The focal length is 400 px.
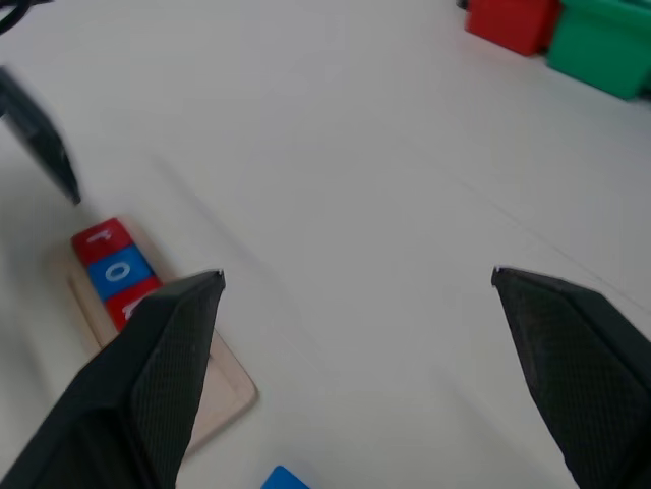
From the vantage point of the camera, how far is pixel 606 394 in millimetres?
63

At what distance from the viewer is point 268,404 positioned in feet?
0.698

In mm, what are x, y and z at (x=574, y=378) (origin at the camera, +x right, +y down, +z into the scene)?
(45, 24, 71)

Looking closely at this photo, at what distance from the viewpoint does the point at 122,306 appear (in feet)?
0.739

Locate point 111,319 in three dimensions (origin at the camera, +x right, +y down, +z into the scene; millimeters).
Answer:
(-123, 44, 234)

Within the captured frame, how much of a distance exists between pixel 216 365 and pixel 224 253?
84 millimetres

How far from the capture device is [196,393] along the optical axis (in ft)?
0.269

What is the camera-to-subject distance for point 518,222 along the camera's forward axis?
0.310 meters

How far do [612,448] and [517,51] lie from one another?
0.558m

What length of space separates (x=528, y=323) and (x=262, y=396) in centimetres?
16.3

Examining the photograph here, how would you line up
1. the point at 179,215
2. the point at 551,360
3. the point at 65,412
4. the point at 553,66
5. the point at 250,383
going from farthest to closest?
the point at 553,66, the point at 179,215, the point at 250,383, the point at 551,360, the point at 65,412

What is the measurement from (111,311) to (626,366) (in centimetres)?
23.2

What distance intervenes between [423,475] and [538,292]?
14.6 cm

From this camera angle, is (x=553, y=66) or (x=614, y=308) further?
(x=553, y=66)

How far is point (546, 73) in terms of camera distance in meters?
0.480

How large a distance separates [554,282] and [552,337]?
0.012 m

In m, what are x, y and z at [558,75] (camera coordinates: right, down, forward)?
(0.287, -0.203, 0.479)

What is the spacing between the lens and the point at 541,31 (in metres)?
0.474

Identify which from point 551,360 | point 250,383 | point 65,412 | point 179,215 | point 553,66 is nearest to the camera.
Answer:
point 65,412

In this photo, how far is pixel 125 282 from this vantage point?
0.235 m

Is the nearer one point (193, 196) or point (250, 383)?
point (250, 383)

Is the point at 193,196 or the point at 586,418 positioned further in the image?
the point at 193,196

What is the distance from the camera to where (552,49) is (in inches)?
18.60
